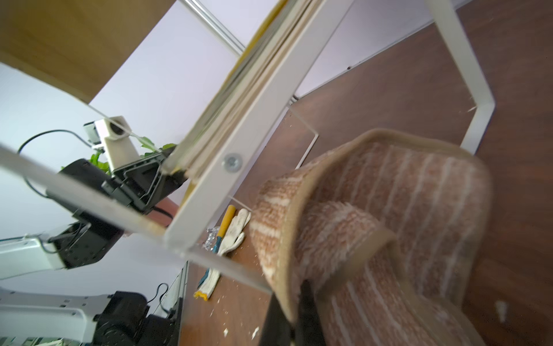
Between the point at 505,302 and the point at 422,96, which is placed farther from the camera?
the point at 422,96

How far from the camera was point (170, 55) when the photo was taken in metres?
0.672

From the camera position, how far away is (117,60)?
0.266m

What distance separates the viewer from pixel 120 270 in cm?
68.2

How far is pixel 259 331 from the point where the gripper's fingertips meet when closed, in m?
0.213

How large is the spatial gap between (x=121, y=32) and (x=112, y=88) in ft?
1.703

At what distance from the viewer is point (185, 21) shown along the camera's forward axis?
67.3 cm

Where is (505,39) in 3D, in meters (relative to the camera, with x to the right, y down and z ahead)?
(0.232, -0.128, 0.199)

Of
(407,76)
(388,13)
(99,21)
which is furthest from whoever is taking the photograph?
(388,13)

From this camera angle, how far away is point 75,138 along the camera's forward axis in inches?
23.63

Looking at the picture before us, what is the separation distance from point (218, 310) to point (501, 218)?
16.33 inches

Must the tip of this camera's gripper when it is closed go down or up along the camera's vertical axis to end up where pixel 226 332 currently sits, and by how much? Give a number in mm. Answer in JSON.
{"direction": "down", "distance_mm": 188}

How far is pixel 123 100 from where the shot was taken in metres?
0.640

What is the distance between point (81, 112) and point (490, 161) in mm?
915

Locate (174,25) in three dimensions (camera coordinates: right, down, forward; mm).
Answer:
(-364, -469, 664)

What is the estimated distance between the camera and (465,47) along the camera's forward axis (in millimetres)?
146

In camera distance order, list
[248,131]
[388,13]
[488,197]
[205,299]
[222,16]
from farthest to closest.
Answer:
[222,16] → [205,299] → [388,13] → [488,197] → [248,131]

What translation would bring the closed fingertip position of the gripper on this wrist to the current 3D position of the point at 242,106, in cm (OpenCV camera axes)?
(-2.0, -8.3, 0.5)

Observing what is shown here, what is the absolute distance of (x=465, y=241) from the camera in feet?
0.466

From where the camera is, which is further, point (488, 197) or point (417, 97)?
point (417, 97)

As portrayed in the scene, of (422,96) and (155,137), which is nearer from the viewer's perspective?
(422,96)

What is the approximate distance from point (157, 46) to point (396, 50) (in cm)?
72.0

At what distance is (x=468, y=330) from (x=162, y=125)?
0.821m

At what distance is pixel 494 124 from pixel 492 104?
22mm

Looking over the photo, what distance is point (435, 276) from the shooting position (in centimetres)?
13.5

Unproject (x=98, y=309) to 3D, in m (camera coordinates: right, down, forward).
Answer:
(-0.360, 0.253, 0.383)

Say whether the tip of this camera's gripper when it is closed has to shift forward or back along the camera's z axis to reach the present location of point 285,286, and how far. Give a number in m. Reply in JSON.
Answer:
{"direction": "back", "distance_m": 0.021}
